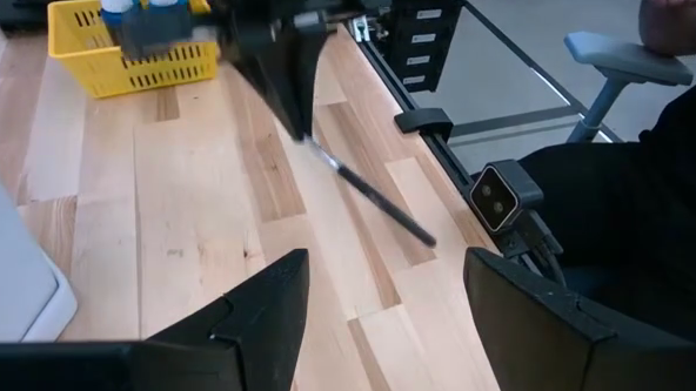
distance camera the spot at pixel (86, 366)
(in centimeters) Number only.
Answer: 3.5
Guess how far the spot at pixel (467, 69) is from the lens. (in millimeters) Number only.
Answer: 2136
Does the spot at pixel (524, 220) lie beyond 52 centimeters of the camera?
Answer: No
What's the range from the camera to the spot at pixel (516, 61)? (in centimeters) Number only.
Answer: 223.9
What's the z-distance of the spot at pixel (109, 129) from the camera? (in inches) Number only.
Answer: 14.8
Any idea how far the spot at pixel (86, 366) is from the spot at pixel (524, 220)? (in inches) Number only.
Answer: 11.9
